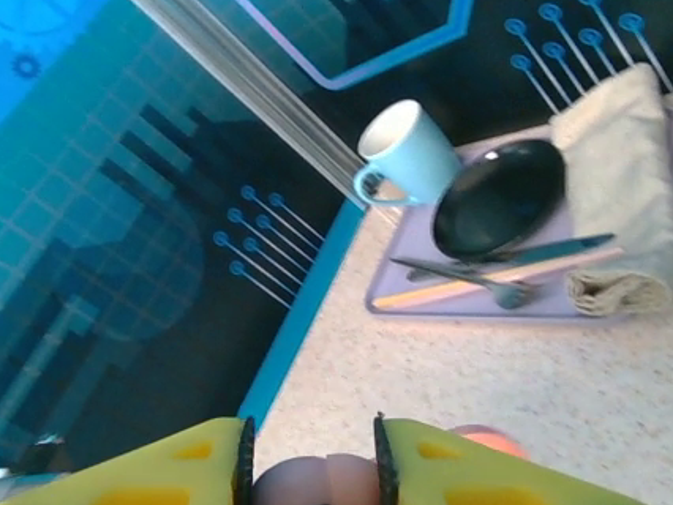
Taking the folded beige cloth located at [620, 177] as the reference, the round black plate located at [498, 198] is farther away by 0.108 metres.
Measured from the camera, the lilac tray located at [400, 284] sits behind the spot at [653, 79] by 0.125 metres.
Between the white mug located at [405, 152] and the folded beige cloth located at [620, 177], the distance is 0.217 metres.
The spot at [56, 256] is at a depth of 0.650 metres.
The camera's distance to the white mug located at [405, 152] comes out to 0.657 metres.
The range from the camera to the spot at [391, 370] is 0.615 metres.
